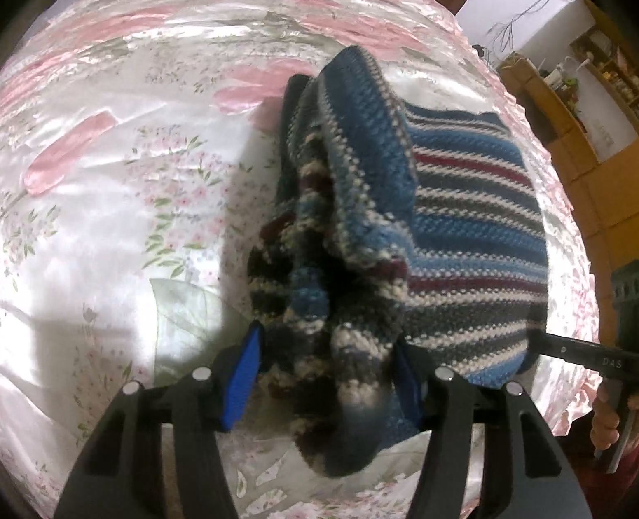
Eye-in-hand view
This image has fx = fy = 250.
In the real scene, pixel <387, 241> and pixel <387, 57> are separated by 45.4 centimeters, point to point.
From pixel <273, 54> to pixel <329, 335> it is 34.6 centimeters.
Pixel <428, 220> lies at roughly 14.3 centimeters from the camera.
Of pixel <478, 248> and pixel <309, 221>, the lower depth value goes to pixel <309, 221>.
